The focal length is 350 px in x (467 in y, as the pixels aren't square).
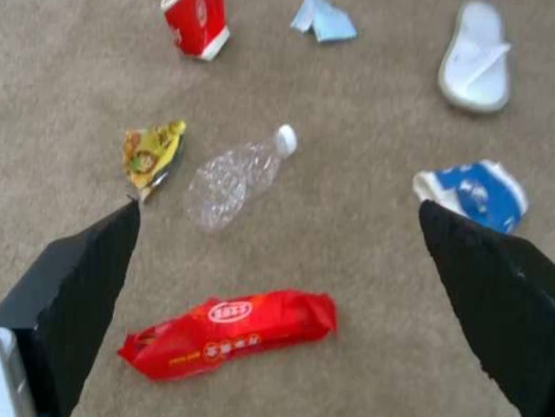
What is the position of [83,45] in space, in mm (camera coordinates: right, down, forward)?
(-356, -225, 598)

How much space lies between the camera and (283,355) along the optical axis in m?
0.365

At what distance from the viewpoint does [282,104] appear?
1.802ft

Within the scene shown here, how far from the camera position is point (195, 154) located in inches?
19.24

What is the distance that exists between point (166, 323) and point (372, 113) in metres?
0.392

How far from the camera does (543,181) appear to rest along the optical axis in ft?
1.640

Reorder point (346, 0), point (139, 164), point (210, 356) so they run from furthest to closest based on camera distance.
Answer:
point (346, 0)
point (139, 164)
point (210, 356)

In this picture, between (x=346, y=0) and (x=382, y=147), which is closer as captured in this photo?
(x=382, y=147)

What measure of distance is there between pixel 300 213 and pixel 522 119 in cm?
38.7

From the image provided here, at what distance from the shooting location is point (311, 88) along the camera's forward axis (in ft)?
1.873

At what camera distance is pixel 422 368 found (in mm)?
369

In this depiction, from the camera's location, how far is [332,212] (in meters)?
0.456

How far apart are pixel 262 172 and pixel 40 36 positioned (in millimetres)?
498

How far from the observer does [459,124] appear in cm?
54.7

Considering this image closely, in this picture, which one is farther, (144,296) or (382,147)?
(382,147)

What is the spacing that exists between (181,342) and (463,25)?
64.5 cm

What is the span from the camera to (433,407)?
0.351 meters

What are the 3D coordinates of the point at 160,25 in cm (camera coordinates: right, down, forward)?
(-22.5, -26.3, 63.6)

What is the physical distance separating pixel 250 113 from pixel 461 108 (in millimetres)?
338

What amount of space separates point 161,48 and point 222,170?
285mm

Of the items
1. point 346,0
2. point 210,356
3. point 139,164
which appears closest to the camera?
point 210,356

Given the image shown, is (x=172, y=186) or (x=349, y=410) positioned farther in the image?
(x=172, y=186)

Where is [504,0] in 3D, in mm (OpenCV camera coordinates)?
(463, -321, 728)
